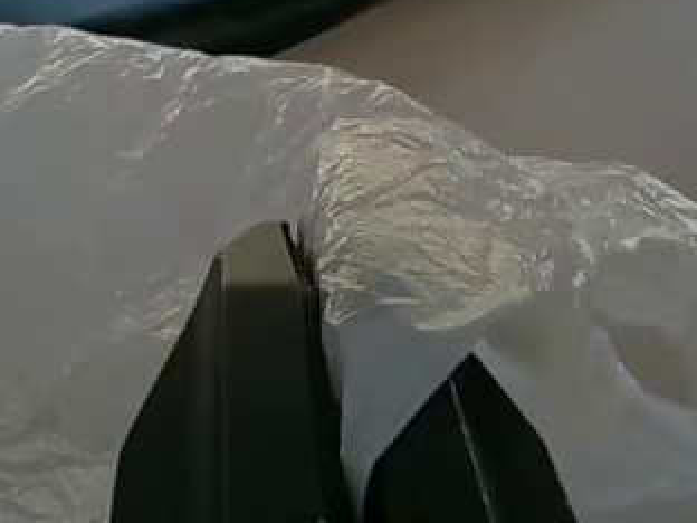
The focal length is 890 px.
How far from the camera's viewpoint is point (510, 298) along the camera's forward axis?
0.077 metres

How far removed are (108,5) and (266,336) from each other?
13.23 inches

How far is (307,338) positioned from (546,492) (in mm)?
20

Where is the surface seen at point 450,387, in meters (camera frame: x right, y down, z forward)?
(0.007, 0.009, 0.069)

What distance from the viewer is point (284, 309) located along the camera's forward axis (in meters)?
0.074

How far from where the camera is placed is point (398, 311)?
0.236 ft

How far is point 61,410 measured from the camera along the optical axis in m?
0.109

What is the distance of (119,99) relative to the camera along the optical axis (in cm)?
14.2

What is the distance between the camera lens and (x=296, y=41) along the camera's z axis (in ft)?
1.366

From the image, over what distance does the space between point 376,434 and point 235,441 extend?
1.1cm

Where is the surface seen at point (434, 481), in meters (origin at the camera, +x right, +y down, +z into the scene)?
(0.006, 0.015, 0.064)

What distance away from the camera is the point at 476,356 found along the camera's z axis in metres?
0.074

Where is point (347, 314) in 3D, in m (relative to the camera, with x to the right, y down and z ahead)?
(0.000, 0.004, 0.072)

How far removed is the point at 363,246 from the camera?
81 millimetres

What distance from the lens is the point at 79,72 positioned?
0.149 m

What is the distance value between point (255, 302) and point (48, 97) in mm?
88
